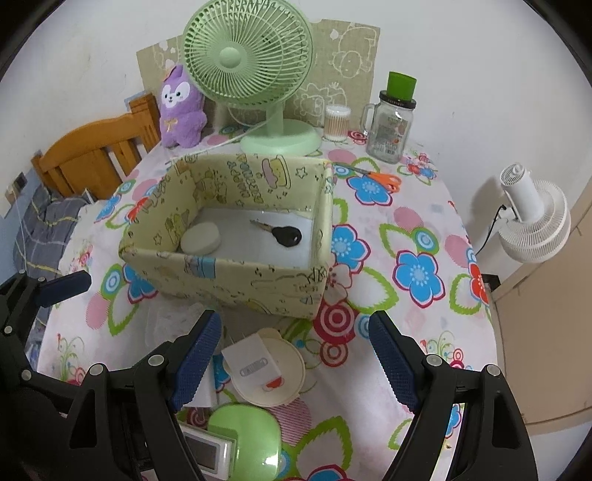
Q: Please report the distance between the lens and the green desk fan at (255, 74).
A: 24.3 cm.
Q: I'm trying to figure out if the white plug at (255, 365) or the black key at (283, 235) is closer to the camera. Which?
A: The white plug.
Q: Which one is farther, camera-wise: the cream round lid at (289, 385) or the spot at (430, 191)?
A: The spot at (430, 191).
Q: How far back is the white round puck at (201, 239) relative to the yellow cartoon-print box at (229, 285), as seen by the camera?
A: 8.8 cm.
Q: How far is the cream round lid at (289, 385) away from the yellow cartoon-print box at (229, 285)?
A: 11.0 cm.
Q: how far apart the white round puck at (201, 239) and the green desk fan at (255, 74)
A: 24.2 cm.
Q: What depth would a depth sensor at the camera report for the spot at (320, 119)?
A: 49.1 cm.
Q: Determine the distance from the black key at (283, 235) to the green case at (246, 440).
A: 24.0 cm.
